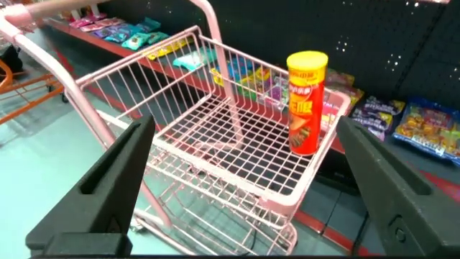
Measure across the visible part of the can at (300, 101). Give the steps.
True size: about 6.0 cm
Edges: (289, 100), (322, 104)
Size in pixels = sqrt((322 - 289)^2 + (104 - 100)^2) = 33 px
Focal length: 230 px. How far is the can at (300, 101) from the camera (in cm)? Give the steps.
Depth = focal length * true size / size in pixels = 230 * 6.0 / 33 = 41.8 cm
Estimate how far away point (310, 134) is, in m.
0.475
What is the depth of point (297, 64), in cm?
40.2
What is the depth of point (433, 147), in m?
0.617
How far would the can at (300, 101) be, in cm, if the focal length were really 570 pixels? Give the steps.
Depth = focal length * true size / size in pixels = 570 * 6.0 / 33 = 103.6 cm
